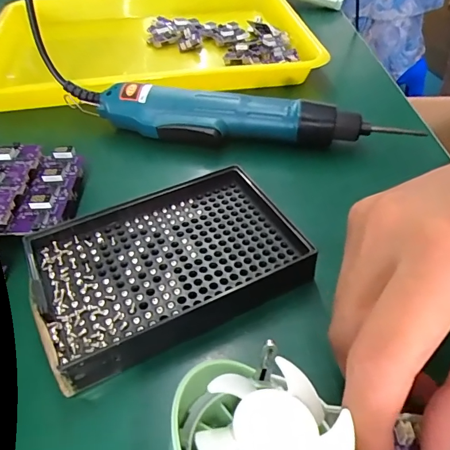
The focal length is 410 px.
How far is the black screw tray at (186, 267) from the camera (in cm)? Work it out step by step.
Opposite edges: (41, 343), (291, 222)
True span ~ 15.4 cm
Span in the image = sqrt((291 - 41)**2 + (343 - 222)**2) = 278 px
Distance from the camera = focal length * true span / span in the image = 410 * 15.4 / 278 = 22.7 cm
